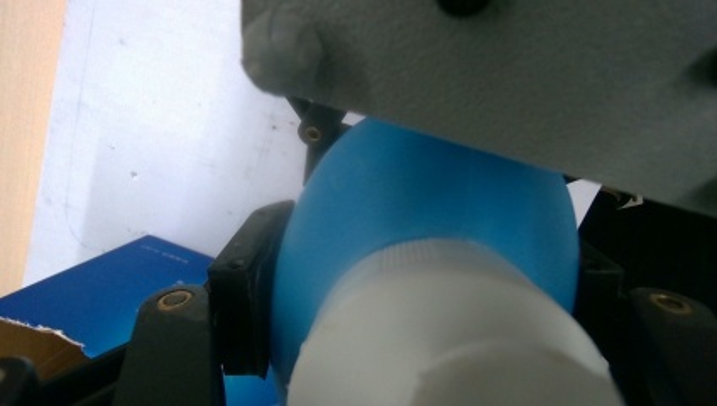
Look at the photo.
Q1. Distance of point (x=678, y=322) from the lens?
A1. 0.063 m

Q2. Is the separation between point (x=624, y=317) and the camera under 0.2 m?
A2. Yes

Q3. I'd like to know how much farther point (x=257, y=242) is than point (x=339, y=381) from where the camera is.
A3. 0.039 m

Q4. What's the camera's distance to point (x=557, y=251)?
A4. 0.072 m

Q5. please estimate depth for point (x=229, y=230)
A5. 0.365 m

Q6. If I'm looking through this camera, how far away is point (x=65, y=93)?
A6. 0.345 m

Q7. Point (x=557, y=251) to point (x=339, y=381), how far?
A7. 0.051 m

